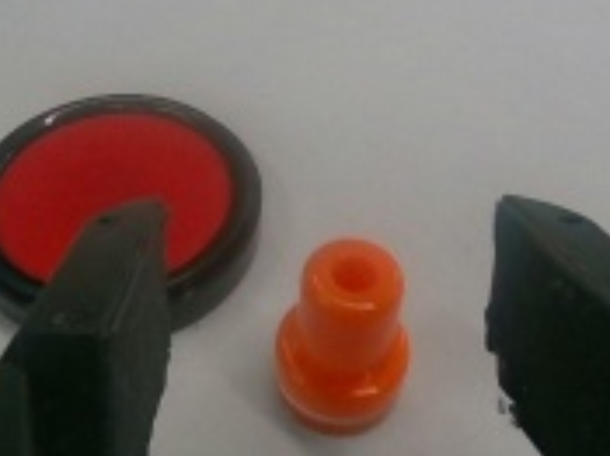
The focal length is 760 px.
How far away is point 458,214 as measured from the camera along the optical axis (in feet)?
0.628

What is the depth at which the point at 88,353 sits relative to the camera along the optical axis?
0.070 metres

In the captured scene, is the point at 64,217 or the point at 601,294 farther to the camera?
the point at 64,217

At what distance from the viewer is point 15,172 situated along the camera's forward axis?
0.583ft

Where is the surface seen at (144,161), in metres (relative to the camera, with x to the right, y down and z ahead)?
(-0.039, -0.016, 0.181)

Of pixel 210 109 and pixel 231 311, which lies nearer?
pixel 231 311

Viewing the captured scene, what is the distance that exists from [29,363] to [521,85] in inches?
7.32

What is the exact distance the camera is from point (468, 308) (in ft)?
0.568

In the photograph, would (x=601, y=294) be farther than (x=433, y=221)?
No

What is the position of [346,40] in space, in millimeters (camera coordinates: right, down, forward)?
(13, -58, 235)

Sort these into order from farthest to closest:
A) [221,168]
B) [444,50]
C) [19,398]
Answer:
1. [444,50]
2. [221,168]
3. [19,398]

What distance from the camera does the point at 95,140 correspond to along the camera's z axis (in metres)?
0.185

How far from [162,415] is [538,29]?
0.557 feet

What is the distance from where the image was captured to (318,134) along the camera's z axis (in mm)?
208

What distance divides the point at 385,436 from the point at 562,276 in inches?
3.13

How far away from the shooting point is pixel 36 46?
9.00 inches

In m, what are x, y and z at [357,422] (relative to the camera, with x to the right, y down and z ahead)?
(0.010, 0.038, 0.148)

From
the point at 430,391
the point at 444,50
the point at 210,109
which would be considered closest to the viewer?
the point at 430,391

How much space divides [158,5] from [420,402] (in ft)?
0.514

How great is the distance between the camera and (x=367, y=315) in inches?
5.06

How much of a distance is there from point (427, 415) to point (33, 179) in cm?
10.4

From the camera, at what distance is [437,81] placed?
22.4 cm
